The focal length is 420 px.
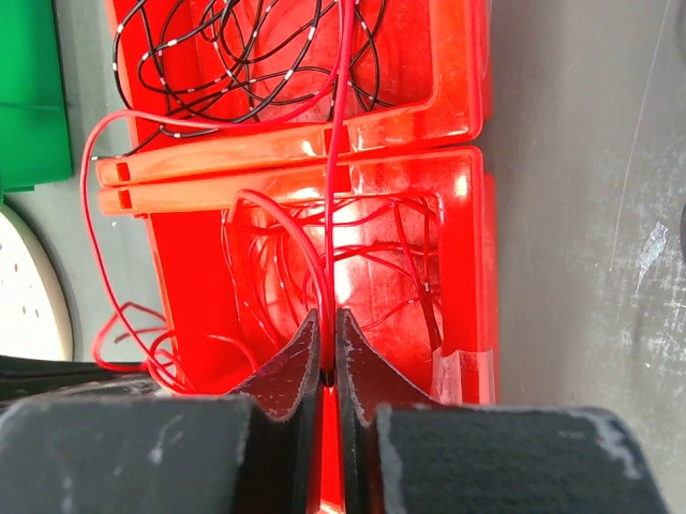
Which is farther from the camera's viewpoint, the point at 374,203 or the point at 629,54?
the point at 374,203

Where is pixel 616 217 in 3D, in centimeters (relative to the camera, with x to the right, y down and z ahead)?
(9.7, -1.5, 14.7)

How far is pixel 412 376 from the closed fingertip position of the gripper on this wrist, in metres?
0.071

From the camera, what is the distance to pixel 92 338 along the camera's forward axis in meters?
0.338

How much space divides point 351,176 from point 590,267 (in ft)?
0.344

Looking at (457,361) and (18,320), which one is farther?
(18,320)

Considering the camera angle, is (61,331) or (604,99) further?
(61,331)

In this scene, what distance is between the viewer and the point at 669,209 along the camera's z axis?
13.9cm

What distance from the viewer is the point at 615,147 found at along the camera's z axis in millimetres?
143

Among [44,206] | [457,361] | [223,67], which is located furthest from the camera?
[44,206]

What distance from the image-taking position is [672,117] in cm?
13.4

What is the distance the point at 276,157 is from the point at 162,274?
122 millimetres

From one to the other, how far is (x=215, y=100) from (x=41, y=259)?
236mm

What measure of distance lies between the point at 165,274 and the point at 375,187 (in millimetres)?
144

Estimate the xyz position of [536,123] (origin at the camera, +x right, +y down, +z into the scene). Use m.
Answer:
(0.071, -0.050, 0.153)

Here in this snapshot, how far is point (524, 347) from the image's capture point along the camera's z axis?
0.568 feet

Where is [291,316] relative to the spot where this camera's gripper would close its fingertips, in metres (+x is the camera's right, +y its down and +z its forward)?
(-0.024, 0.010, 0.078)

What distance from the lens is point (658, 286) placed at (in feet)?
0.478

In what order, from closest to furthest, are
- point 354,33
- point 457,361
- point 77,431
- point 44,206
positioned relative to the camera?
1. point 77,431
2. point 457,361
3. point 354,33
4. point 44,206

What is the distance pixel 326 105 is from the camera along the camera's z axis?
186 millimetres

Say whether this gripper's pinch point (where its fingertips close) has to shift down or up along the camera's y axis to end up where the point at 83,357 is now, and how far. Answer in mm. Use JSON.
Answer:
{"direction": "down", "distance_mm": 62}

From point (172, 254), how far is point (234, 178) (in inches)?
4.07

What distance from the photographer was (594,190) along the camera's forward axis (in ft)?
0.488

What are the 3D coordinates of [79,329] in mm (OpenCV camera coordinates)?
(-218, 57, 345)

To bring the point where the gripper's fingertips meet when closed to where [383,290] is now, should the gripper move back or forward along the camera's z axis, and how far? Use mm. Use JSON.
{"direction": "forward", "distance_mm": 46}

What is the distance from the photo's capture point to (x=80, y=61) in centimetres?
26.7

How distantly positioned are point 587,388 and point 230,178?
0.156 metres
